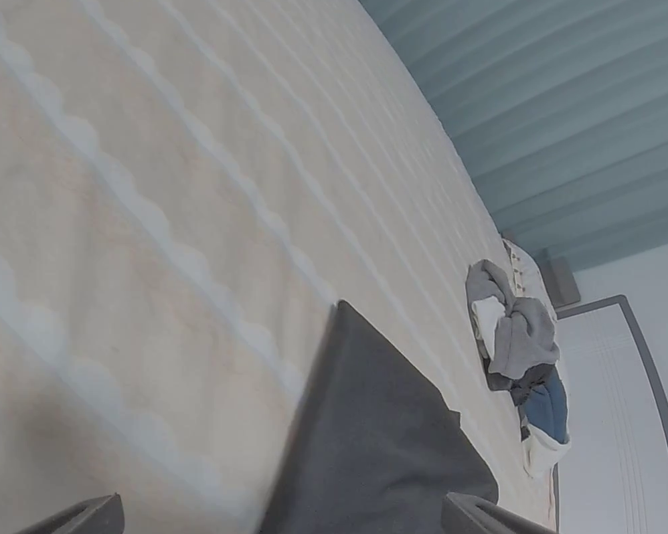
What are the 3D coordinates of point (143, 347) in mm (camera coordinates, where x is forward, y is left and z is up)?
(124, 76, -31)

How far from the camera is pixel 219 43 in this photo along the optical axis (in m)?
0.261

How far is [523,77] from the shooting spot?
131.4cm

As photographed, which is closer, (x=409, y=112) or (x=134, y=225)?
(x=134, y=225)

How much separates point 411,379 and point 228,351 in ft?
0.555

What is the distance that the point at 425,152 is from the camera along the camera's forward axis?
0.734 meters

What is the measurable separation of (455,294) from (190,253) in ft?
1.461

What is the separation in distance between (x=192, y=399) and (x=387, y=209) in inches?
12.81

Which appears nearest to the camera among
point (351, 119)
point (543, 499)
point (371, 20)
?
point (351, 119)

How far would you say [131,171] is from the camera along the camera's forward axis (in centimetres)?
15.1

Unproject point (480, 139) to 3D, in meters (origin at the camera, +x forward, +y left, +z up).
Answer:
(1.514, -0.657, 0.577)

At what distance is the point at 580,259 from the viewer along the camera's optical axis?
1672 millimetres

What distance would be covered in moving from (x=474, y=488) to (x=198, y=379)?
12.98 inches

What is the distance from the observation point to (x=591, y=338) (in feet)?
4.273

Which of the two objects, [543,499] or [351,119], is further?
[543,499]

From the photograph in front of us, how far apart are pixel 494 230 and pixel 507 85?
633 mm

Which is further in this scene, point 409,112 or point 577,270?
point 577,270

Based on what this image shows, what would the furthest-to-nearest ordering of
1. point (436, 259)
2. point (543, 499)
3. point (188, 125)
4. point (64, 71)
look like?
point (543, 499)
point (436, 259)
point (188, 125)
point (64, 71)

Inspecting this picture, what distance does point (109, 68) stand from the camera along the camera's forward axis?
0.162 m

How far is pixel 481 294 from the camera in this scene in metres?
0.583

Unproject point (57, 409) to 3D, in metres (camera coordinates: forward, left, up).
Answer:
(0.087, 0.093, -0.045)

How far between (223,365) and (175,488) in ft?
0.199

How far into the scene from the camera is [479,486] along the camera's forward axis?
0.325 meters
